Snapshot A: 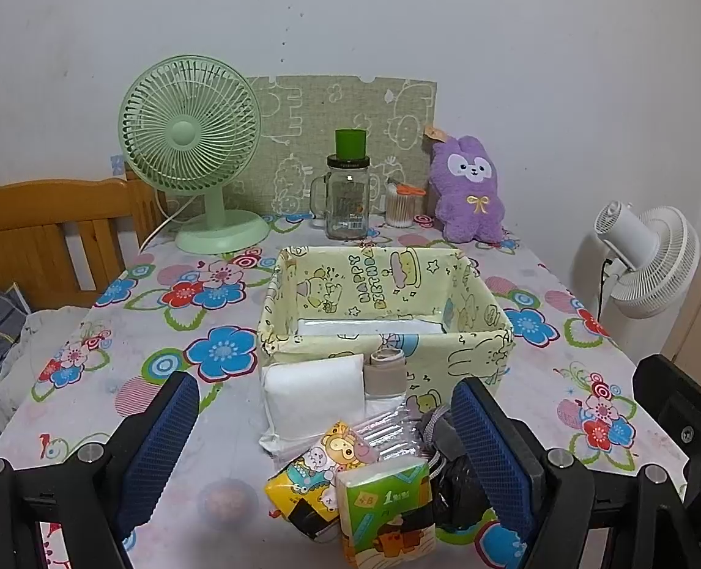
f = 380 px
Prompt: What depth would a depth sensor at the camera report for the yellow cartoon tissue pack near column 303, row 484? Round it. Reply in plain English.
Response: Close to 0.21 m.

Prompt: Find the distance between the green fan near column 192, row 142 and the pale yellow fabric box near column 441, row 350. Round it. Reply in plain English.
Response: Estimated: 0.42 m.

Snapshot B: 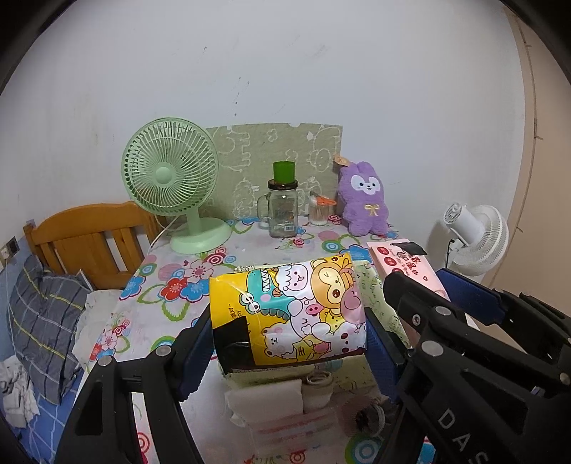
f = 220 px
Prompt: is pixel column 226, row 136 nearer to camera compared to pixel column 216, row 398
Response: No.

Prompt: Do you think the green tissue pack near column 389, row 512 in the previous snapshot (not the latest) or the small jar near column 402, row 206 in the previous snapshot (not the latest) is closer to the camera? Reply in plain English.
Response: The green tissue pack is the nearer one.

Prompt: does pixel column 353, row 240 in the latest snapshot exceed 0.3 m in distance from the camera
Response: Yes.

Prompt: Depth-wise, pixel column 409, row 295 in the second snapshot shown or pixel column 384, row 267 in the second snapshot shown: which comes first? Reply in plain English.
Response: The closer one is pixel column 409, row 295 in the second snapshot shown.

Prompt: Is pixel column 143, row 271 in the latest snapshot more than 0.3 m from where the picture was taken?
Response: Yes.

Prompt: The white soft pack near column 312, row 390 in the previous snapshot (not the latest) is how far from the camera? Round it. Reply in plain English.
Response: Roughly 0.24 m from the viewpoint.

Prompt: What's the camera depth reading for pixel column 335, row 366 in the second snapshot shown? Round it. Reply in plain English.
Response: I'd estimate 0.18 m.

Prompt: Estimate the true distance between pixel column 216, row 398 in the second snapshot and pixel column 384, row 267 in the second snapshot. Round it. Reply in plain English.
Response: I get 0.26 m.

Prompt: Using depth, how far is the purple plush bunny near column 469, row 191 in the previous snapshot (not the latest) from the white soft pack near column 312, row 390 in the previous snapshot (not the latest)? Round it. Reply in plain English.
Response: That's roughly 0.52 m.

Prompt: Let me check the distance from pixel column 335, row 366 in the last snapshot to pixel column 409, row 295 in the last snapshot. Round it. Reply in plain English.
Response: I get 0.12 m.

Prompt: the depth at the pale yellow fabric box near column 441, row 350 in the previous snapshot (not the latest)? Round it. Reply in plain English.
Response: It's about 0.27 m away.

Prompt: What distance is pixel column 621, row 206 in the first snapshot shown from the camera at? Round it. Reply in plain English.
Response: Approximately 0.66 m.

